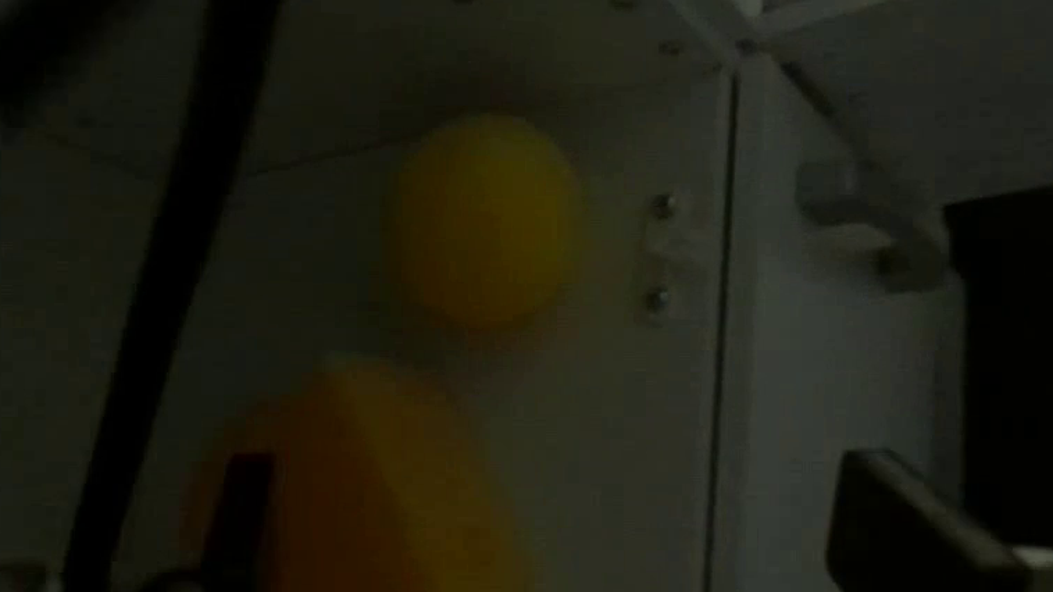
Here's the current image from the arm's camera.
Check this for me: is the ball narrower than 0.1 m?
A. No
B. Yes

B.

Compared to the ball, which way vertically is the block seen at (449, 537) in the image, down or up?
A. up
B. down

B.

